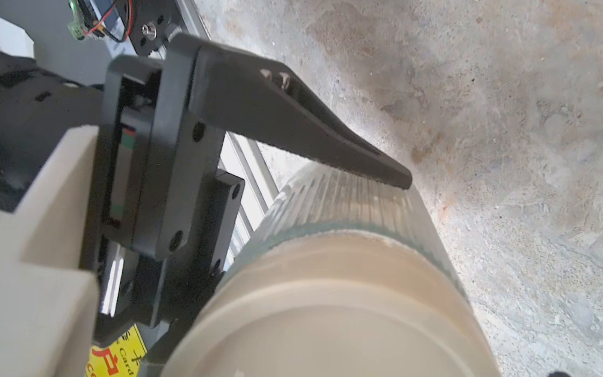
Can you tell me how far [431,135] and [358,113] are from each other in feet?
0.207

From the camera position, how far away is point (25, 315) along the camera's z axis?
77 millimetres

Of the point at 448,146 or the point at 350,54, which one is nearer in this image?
the point at 448,146

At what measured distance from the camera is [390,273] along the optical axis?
0.077 m

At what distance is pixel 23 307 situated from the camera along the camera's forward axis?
0.078 metres

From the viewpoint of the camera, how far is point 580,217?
0.207m

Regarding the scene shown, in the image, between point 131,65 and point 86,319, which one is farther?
point 131,65

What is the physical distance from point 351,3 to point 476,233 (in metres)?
0.191

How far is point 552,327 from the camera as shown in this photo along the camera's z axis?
229mm

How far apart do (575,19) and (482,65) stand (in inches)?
2.30

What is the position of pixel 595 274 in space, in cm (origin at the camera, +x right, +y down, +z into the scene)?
(19.3, 5.3, 20.7)

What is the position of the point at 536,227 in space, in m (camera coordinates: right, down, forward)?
(0.162, 0.025, 0.224)

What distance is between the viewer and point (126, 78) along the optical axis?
0.133m

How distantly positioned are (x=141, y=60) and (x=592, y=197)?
0.252 metres

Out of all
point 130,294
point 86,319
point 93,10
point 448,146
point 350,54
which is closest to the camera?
point 86,319

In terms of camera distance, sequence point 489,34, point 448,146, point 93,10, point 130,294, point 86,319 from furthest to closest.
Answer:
point 93,10 → point 448,146 → point 489,34 → point 130,294 → point 86,319

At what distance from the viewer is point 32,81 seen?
0.173 meters

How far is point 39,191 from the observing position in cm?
10.6

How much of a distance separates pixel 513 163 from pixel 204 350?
224 millimetres

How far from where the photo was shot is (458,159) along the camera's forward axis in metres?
0.248

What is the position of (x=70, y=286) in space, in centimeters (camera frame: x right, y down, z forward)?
(-4.6, 1.8, 8.4)

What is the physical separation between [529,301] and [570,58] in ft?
0.513

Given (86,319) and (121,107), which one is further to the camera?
(121,107)
